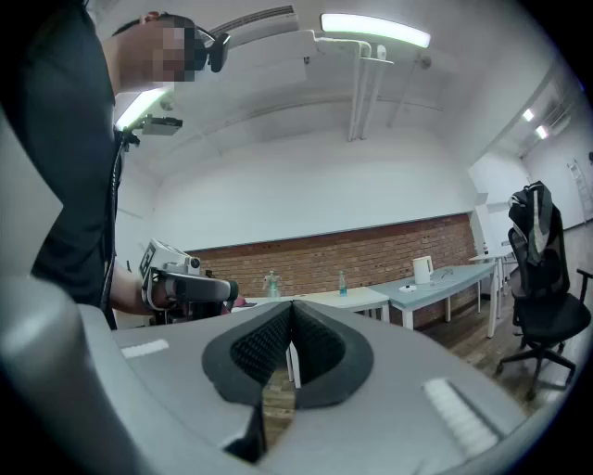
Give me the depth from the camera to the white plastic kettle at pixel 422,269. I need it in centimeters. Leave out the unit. 94.5
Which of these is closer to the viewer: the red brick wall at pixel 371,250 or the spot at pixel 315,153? red brick wall at pixel 371,250
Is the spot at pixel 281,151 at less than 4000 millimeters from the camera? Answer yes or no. yes
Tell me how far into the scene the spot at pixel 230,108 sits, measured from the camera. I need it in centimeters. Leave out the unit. 139.1
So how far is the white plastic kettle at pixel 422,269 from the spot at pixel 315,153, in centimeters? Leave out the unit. 182.6
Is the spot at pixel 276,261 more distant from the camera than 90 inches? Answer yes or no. no
